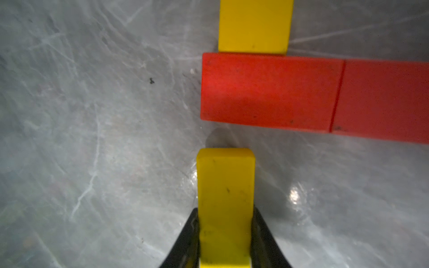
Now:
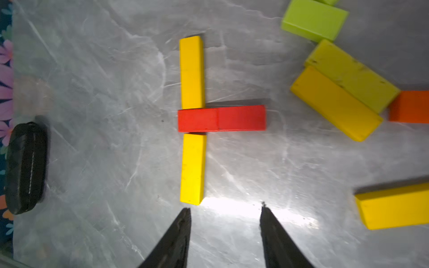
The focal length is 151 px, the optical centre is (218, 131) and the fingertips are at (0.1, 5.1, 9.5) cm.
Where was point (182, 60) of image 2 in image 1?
out of view
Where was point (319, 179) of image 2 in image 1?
out of view
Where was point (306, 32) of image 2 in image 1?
out of view
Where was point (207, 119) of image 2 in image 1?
[300, 93]
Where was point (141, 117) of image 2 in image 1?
[91, 63]
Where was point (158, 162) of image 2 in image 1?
[140, 177]
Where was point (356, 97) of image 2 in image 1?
out of view
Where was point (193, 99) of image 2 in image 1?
[260, 29]
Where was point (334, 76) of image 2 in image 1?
out of view
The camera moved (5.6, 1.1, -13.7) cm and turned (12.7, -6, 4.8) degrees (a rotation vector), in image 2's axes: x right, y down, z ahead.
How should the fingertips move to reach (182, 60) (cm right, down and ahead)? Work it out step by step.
Same point in image 1: out of view, so can't triangulate
Depth ~ 20.7 cm
Right of the camera ~ -4.9 cm
Down from the camera ~ -9.1 cm
From the fingertips = (right, down, depth) - fingertips = (-4.9, -9.1, 20.7) - (0.1, 5.1, 9.5) = (-5.0, -14.2, 11.2) cm
Between the fingers? no
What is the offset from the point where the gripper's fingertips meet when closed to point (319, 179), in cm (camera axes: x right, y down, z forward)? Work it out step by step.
Same point in image 1: out of view, so can't triangulate
Depth ~ 18.1 cm
Right of the camera ~ 12.0 cm
Down from the camera ~ 5.3 cm
From the fingertips = (right, down, depth) - fingertips = (12.0, 5.3, 18.1) - (0.1, 5.1, 9.5) = (11.9, 0.2, 8.6) cm
Between the fingers? no
